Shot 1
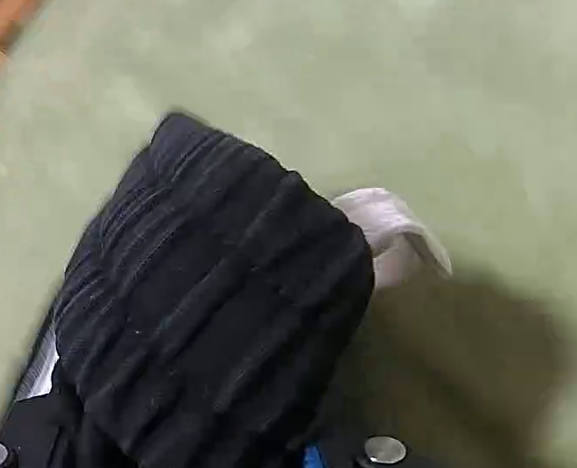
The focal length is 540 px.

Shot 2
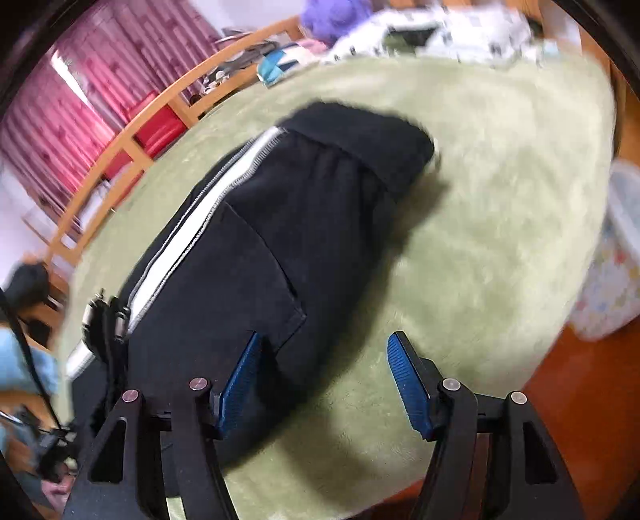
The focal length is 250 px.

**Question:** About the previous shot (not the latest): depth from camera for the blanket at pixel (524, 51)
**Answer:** 0.201 m.

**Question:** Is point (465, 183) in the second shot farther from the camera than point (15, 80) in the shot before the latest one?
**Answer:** No.

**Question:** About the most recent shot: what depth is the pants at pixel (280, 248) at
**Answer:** 0.140 m.

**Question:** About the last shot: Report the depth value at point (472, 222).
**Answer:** 0.130 m.

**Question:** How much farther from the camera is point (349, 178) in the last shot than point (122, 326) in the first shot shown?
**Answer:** 0.041 m.

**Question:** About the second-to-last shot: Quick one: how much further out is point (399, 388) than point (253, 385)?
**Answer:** 0.085 m.

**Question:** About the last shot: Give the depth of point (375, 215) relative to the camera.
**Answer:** 0.135 m.

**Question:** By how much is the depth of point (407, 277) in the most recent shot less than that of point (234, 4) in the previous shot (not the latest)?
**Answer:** 0.265 m.

